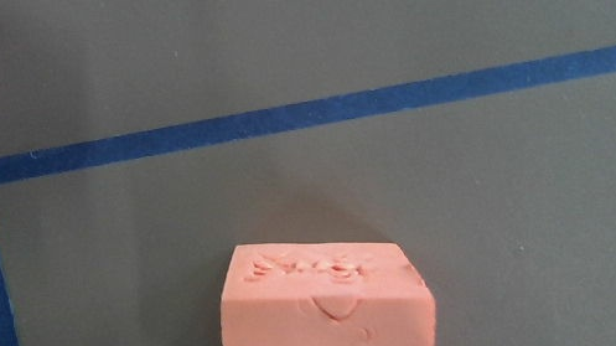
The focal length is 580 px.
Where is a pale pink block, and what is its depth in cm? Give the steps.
Position in the image: (330, 324)
Opposite edges: (223, 339), (433, 339)
Size in the image = 433 - 223 = 210 px
True size ≈ 5.8 cm
Distance from the camera = focal length × true size / size in the image = 580 × 5.8 / 210 = 16.0 cm
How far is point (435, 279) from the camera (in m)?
0.22
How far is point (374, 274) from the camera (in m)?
0.18
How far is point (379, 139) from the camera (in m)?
0.22
